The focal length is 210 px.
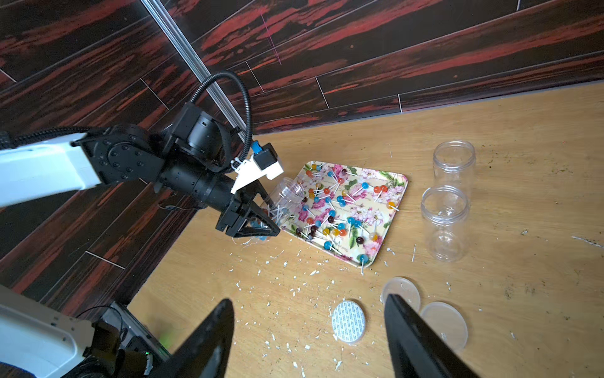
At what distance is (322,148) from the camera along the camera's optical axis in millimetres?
667

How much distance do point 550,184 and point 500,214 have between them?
88 millimetres

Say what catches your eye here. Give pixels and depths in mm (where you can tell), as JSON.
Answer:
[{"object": "flowered tray", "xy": [402, 183], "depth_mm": 448}, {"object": "clear jar", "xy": [284, 200]}]

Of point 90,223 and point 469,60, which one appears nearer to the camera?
point 469,60

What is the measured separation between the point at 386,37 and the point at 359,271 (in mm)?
503

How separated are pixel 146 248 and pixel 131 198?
0.539ft

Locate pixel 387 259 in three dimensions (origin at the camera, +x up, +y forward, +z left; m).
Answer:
(-0.117, 0.372, -0.152)

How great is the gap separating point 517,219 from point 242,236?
1.436 feet

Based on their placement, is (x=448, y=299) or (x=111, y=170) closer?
(x=111, y=170)

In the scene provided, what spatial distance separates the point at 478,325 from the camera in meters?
0.270

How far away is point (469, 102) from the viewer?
51.9cm

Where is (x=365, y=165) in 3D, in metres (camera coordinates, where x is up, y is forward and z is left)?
(0.055, 0.536, -0.164)

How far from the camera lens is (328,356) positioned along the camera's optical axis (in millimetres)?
324

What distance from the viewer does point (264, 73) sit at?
2.405 feet

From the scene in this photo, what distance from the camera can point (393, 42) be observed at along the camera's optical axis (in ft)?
1.652

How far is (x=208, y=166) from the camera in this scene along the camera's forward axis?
33.0cm

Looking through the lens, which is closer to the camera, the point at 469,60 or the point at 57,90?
the point at 469,60

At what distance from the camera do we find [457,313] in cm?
28.1
